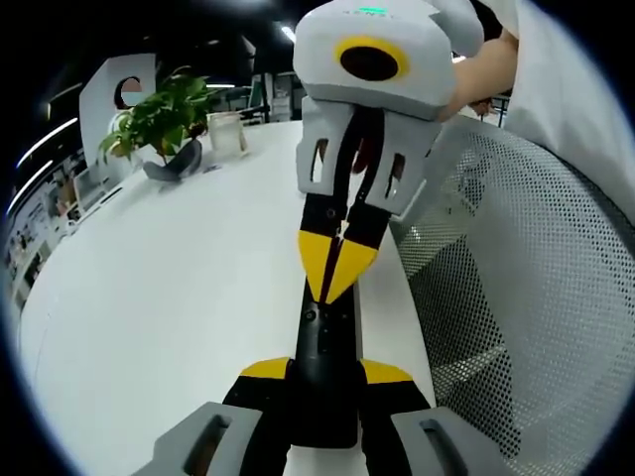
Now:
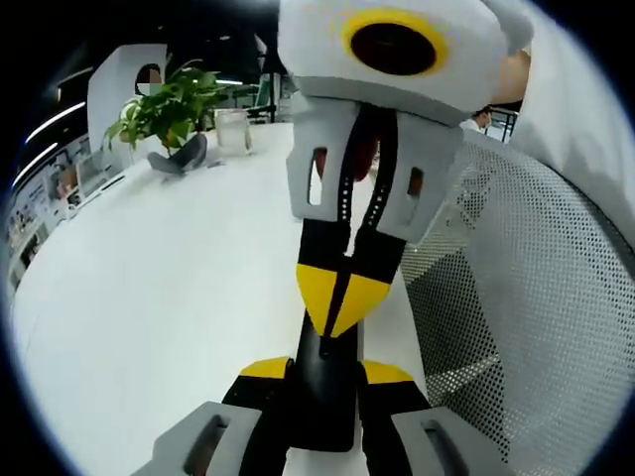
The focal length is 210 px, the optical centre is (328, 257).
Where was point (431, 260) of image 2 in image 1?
[434, 250]
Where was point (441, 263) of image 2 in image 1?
[442, 252]
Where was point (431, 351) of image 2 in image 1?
[436, 343]
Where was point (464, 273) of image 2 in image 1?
[466, 261]
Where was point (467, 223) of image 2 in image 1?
[469, 211]
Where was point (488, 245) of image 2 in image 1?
[489, 231]
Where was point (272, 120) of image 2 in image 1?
[266, 120]
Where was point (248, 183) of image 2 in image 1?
[244, 185]
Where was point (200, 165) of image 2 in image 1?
[196, 170]
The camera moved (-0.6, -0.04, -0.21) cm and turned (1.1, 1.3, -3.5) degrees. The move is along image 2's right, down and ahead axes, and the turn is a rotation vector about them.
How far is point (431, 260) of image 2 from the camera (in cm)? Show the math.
Match in image 1: (434, 250)
Lens distortion: too large to triangulate
Depth ≈ 22.8 cm
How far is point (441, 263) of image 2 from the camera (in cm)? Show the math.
Match in image 1: (442, 252)
Lens distortion: too large to triangulate
Depth ≈ 21.3 cm
